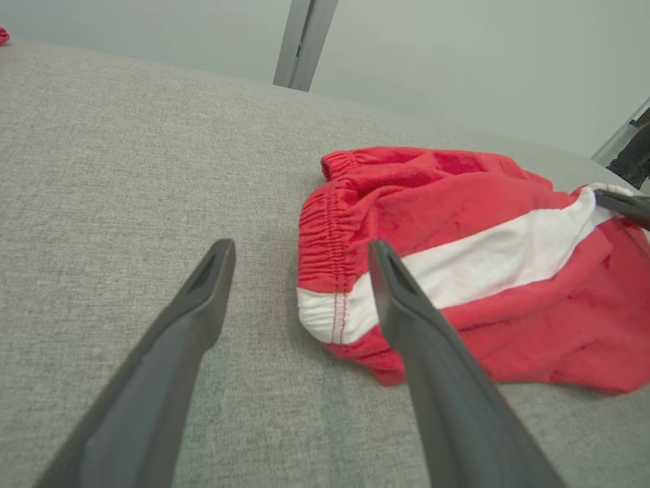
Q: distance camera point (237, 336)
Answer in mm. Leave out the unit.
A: 138
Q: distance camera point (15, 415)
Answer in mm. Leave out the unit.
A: 95
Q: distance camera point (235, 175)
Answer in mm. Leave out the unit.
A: 202
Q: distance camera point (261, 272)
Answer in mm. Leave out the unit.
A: 162
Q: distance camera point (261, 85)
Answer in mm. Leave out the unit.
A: 329
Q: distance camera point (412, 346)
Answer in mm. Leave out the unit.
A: 78
